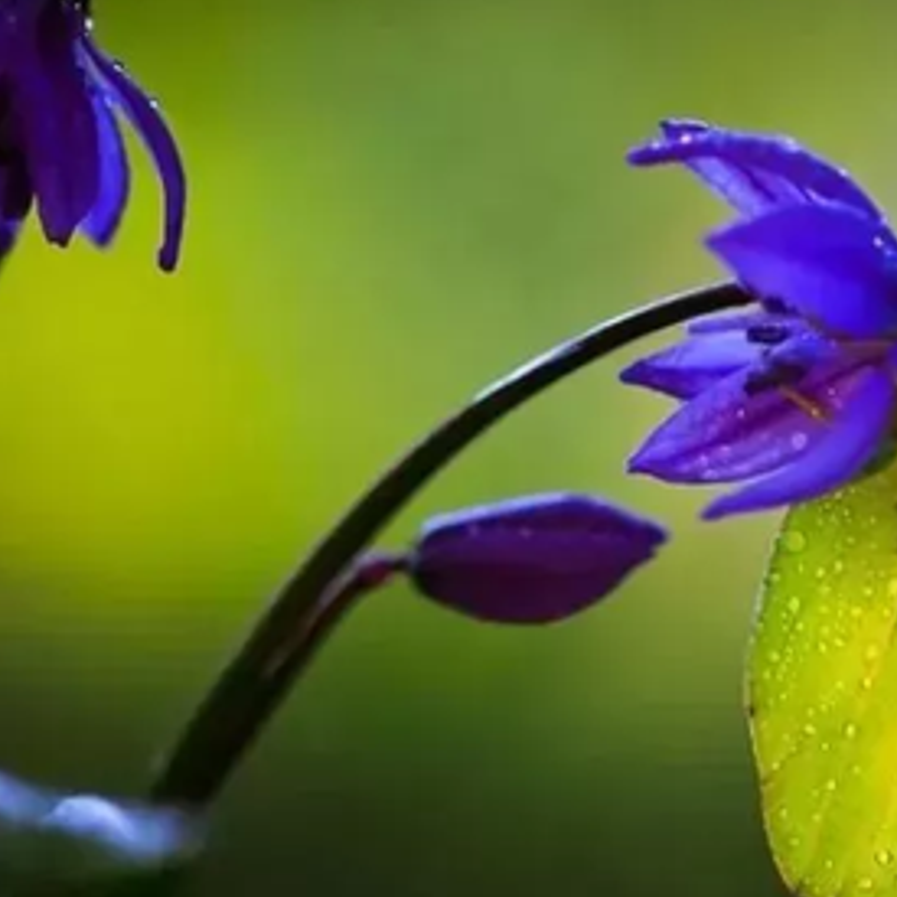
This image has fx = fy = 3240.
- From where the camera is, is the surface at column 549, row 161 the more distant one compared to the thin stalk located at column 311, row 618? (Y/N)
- Y
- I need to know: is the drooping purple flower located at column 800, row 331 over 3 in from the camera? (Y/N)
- Y
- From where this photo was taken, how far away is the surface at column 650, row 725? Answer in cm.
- 19.6 cm
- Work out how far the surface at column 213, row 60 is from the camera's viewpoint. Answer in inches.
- 8.2 in
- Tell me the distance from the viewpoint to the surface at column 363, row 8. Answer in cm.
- 20.9 cm
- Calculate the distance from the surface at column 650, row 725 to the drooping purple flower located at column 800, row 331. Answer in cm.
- 4.6 cm
